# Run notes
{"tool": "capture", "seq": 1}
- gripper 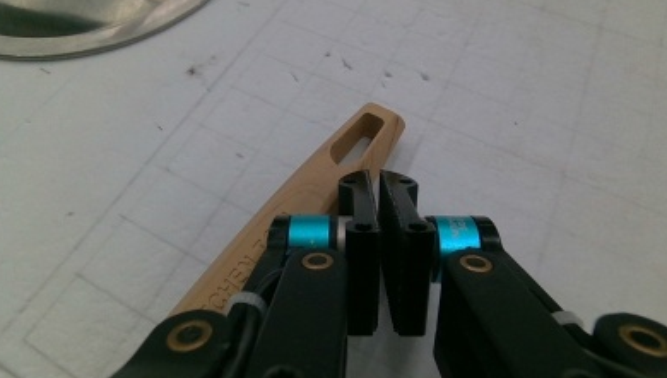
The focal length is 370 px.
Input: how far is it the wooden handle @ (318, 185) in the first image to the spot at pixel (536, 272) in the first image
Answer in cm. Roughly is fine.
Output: 7
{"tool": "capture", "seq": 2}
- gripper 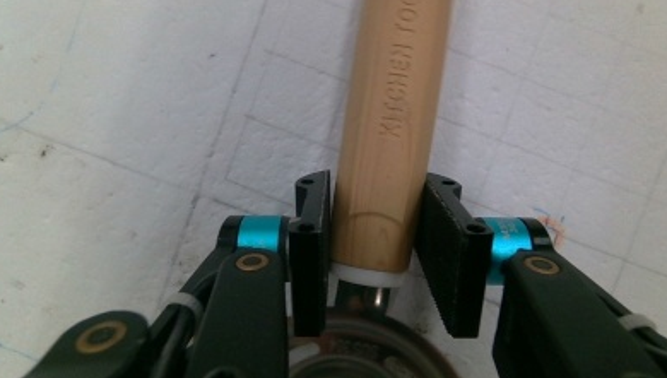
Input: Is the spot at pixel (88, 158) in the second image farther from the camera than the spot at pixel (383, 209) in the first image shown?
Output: yes
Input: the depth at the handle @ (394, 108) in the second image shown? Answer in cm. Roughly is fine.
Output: 8
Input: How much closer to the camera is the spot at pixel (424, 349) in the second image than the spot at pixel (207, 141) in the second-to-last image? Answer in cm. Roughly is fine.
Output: 4
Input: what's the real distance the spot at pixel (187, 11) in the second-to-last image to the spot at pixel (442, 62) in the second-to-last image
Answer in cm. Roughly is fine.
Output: 11
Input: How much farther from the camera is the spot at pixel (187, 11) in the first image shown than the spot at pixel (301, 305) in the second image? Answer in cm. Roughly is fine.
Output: 8
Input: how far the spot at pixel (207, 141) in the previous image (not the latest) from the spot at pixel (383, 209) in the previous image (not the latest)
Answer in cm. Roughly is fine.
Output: 7
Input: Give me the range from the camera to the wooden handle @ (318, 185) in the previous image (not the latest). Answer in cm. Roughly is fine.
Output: 10
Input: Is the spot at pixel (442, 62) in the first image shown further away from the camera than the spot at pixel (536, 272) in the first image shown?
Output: yes
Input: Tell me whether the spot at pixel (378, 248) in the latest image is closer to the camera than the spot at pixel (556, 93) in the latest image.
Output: yes
